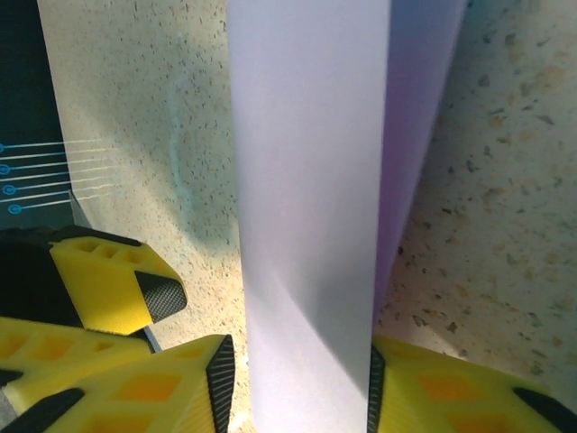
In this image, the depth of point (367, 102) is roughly 87 mm.
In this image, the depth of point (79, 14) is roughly 319 mm.
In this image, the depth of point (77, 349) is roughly 112 mm.
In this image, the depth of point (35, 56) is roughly 520 mm.
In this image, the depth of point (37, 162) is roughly 589 mm.
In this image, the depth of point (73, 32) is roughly 353 mm.
